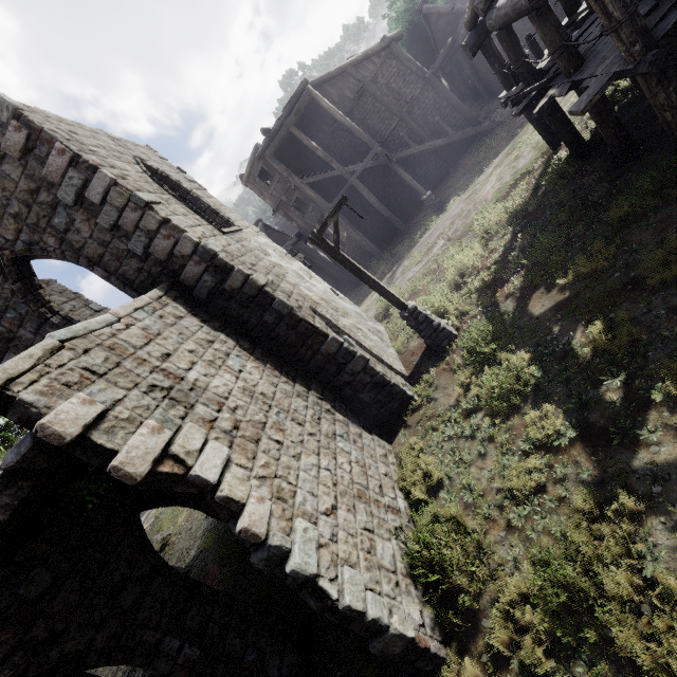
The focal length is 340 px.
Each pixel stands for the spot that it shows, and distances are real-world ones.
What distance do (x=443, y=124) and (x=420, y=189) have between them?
4555 mm

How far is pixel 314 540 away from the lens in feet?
15.6

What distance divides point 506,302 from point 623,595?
7.14m

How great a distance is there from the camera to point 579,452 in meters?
5.51

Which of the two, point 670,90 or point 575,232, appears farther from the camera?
point 575,232

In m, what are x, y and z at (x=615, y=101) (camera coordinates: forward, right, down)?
(11.28, 9.22, -7.91)

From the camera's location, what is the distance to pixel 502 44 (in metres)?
9.48

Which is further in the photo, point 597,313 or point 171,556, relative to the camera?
point 171,556

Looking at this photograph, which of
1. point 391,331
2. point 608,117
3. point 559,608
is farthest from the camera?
point 391,331

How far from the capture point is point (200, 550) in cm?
1419

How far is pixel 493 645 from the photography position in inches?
187

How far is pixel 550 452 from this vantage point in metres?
5.91

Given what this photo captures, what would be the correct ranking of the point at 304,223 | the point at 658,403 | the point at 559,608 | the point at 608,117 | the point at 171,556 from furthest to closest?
the point at 304,223 → the point at 171,556 → the point at 608,117 → the point at 658,403 → the point at 559,608

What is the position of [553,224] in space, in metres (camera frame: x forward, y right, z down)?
(9.96, 6.33, -3.35)

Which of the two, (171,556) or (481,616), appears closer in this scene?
(481,616)

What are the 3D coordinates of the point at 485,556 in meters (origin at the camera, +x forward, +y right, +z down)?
(5.56, 2.41, 3.59)

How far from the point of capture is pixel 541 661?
14.0 feet

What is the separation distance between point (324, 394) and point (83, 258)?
650cm

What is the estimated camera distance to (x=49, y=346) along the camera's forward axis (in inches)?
178

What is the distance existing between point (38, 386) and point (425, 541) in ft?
19.4

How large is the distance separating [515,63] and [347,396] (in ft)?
34.8

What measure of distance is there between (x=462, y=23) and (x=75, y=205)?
942 inches

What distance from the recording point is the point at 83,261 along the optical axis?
7.85 metres
